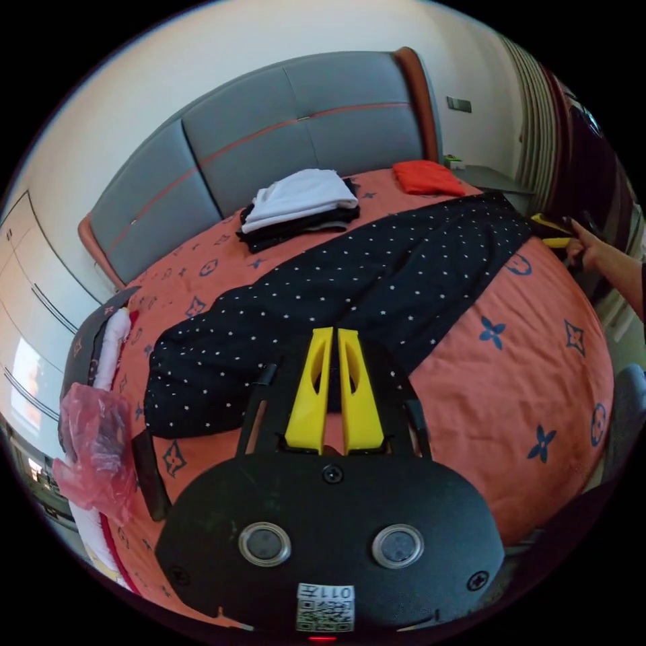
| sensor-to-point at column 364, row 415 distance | 70 millimeters |
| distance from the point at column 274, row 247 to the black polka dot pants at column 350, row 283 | 235 millimeters |
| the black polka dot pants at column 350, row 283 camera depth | 266 millimeters |
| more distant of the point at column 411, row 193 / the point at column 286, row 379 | the point at column 411, row 193 |
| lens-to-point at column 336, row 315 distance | 247 millimeters |
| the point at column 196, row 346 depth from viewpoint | 259 millimeters |
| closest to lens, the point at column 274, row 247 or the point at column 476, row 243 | the point at column 476, row 243 |
